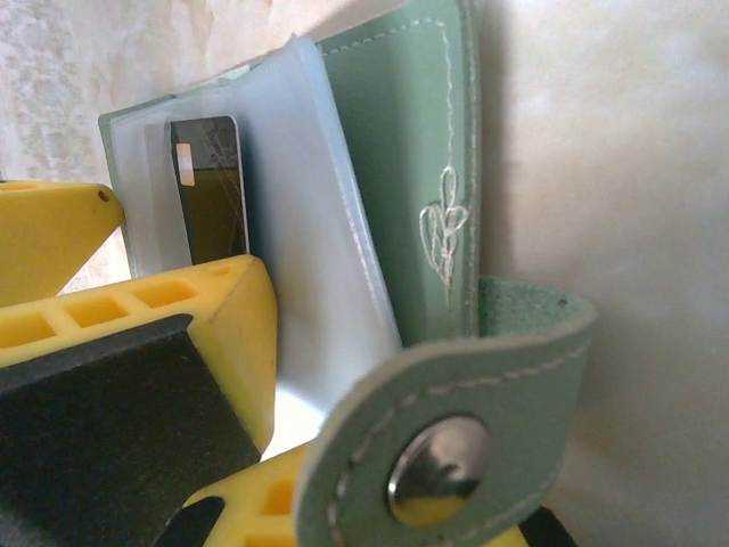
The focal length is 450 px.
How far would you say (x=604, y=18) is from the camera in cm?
5.3

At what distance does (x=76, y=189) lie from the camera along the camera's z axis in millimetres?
158

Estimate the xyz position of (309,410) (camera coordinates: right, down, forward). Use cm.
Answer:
(-1.3, 3.2, 10.9)

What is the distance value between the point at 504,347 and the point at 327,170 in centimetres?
4.4

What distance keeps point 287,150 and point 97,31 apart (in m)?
0.147

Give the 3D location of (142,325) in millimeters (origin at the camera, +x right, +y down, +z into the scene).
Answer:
(-35, 7, 70)

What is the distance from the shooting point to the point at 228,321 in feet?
0.258

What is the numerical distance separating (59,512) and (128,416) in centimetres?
1.5

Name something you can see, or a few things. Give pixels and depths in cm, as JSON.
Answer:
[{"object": "black card", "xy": [211, 194], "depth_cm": 11.0}, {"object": "card holder", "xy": [399, 148], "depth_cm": 7.4}]

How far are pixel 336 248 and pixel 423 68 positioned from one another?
3.4 cm

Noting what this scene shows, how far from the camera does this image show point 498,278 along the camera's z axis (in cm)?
6.9

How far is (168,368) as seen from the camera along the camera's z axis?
6.8 centimetres

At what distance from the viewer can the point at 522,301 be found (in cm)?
6.6

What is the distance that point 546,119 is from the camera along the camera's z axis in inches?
2.38

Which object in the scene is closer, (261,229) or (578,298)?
(578,298)

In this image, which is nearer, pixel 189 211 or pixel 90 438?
pixel 90 438

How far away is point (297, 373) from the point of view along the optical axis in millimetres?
108
